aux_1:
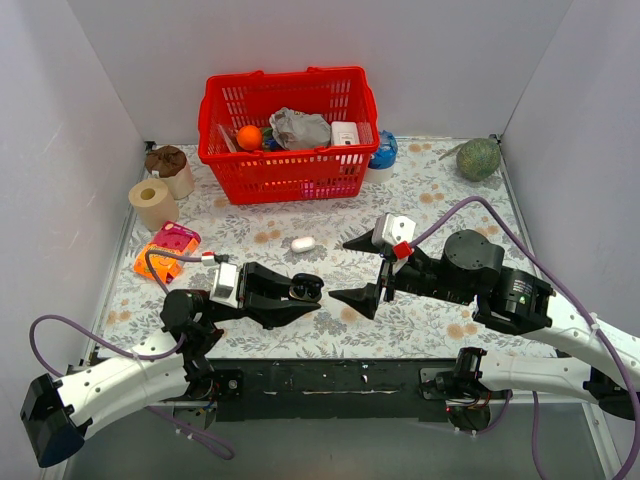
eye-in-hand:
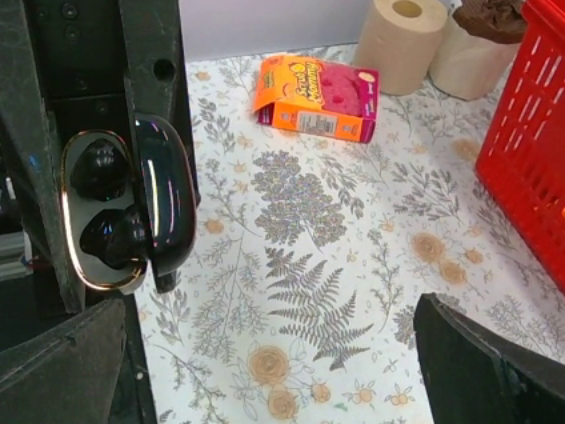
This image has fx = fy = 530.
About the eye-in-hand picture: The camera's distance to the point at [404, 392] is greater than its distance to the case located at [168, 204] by 35.2 centimeters.
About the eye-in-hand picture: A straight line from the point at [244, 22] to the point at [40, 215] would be 69.3 centimeters long.
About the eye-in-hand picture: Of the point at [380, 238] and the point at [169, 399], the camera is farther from the point at [380, 238].
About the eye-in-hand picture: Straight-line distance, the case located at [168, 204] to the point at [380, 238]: 48.7 centimeters.
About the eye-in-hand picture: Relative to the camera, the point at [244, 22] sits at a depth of 81.0 centimeters.
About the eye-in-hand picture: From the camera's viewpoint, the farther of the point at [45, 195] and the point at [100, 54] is the point at [100, 54].
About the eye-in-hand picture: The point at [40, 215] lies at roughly 18.1 centimeters from the camera.
